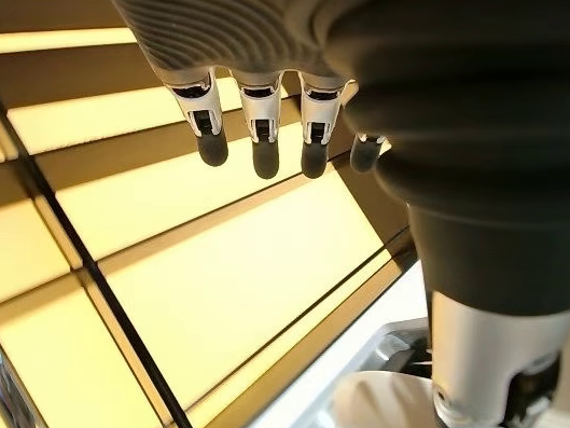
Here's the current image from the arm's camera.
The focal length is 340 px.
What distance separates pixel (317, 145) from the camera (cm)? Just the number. 17.9
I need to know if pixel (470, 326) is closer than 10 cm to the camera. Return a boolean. True
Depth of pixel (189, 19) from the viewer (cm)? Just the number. 7.5
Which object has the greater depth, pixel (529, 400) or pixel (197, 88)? pixel (197, 88)
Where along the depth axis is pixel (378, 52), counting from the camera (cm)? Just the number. 5.5
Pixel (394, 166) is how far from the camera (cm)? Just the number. 6.5
